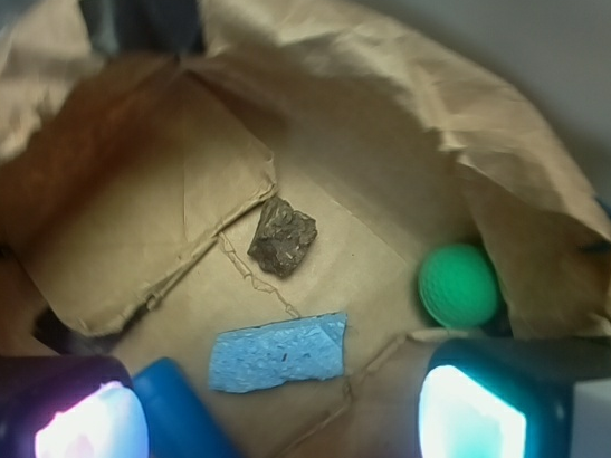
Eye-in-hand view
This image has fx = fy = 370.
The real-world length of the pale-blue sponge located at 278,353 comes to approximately sixty-four millimetres.
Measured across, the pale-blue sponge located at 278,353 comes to thirty millimetres.
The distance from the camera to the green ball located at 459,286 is one hundred sixty-two millimetres.
